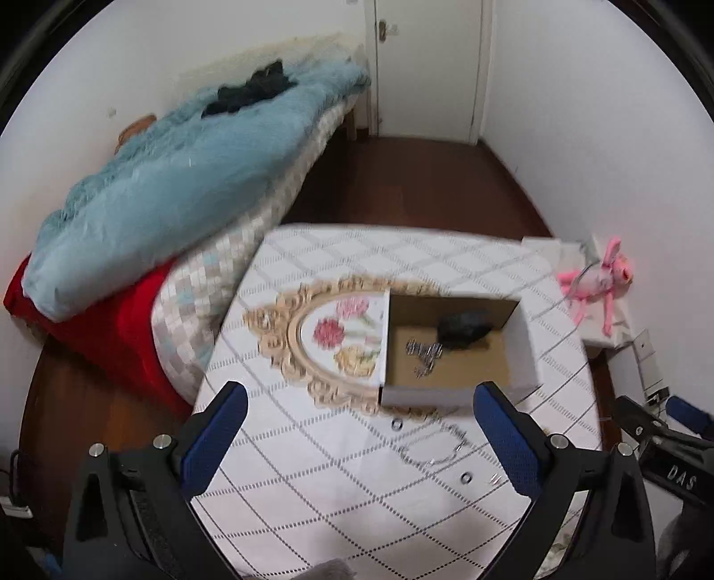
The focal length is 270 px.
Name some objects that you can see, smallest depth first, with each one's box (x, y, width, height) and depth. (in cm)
- silver chain bracelet: [397, 423, 76, 45], 28.3 cm
- open cardboard box: [382, 293, 157, 113], 33.2 cm
- bed: [4, 34, 362, 381], 35.1 cm
- black clothing: [202, 59, 94, 59], 104.4 cm

